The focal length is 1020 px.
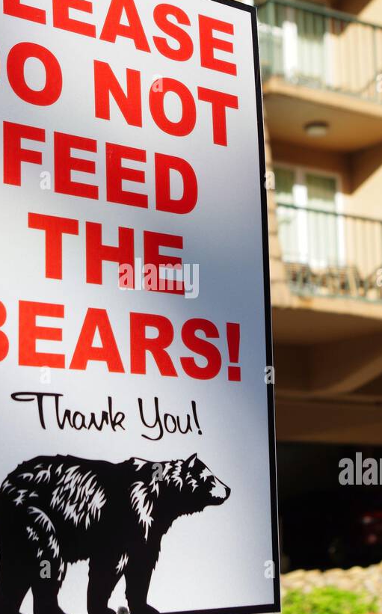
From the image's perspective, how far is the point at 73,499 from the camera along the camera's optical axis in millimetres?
1655

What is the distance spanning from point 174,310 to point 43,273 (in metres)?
0.28

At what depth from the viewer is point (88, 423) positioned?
1.72 m

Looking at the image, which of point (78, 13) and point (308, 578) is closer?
point (78, 13)

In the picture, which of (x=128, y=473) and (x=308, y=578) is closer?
(x=128, y=473)

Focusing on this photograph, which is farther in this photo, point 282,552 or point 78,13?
point 282,552

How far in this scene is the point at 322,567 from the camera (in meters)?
22.1

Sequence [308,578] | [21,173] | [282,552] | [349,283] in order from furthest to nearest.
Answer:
[282,552] → [349,283] → [308,578] → [21,173]

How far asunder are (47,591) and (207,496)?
36 centimetres

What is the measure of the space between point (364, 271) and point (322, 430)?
14.2 ft

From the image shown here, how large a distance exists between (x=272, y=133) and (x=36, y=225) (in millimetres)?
18087

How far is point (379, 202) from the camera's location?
786 inches

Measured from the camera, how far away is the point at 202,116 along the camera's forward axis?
202cm

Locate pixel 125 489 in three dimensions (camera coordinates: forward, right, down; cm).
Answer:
(175, -11, 32)

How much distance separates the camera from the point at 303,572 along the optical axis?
51.6 feet

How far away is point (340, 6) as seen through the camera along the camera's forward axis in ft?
69.8

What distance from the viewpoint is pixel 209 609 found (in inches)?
71.3

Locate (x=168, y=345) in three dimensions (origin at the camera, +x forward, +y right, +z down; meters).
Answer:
(1.85, -0.04, 0.07)

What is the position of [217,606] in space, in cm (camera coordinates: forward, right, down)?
(182, 5, 53)

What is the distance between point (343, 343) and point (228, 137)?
15.3 m

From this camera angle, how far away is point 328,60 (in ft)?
66.2

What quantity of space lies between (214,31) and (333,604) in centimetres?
1130

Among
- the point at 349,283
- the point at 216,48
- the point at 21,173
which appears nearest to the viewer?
the point at 21,173
